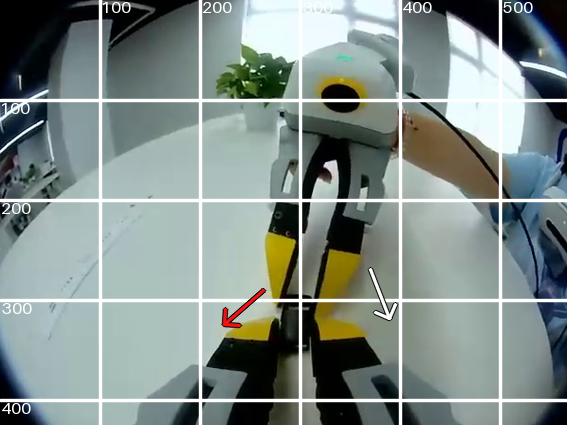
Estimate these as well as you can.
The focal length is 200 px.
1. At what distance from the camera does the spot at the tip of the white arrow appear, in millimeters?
Maybe 114 millimetres.
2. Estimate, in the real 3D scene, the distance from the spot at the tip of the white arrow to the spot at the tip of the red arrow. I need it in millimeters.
Roughly 115 millimetres in a straight line.
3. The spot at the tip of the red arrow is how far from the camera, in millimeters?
I'd say 114 millimetres.
